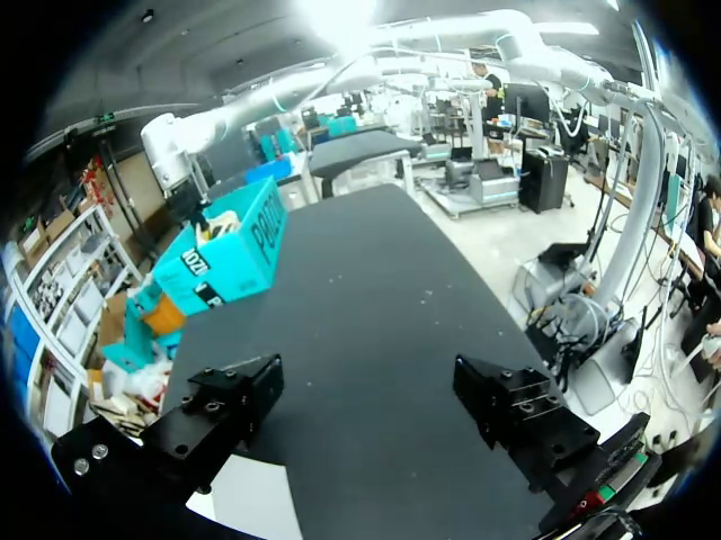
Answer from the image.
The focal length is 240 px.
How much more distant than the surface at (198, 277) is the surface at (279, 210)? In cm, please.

26

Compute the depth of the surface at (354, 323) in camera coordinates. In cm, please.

39

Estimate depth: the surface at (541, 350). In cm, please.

82

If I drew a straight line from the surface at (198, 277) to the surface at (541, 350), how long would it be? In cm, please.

125

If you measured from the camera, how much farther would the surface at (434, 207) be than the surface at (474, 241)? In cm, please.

48

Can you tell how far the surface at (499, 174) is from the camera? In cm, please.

171

